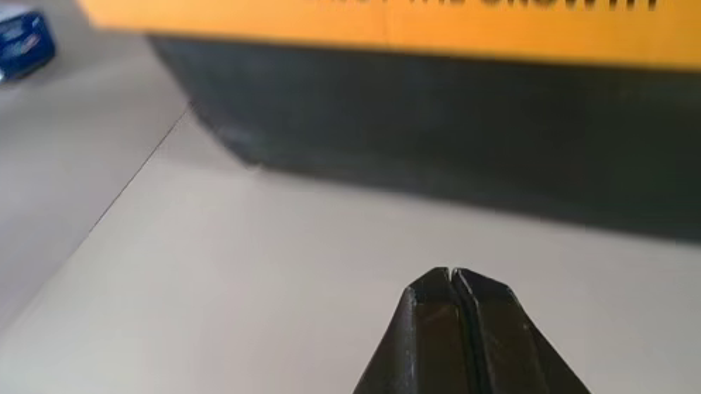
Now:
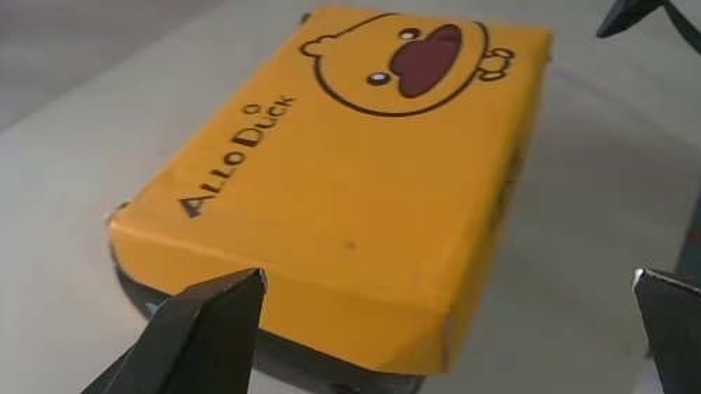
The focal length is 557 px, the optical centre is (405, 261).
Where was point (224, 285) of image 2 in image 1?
on the gripper
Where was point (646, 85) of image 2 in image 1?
out of view
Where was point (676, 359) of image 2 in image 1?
on the gripper
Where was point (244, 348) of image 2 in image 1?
on the gripper
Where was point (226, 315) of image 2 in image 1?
on the gripper
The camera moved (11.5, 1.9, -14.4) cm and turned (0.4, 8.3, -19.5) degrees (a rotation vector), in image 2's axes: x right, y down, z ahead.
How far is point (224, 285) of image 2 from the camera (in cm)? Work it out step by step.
Match in image 1: it moves with the camera, so can't triangulate
Depth by eye ≈ 8.8 cm
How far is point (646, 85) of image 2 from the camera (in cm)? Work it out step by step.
Match in image 1: out of view, so can't triangulate
Depth by eye ≈ 36.5 cm
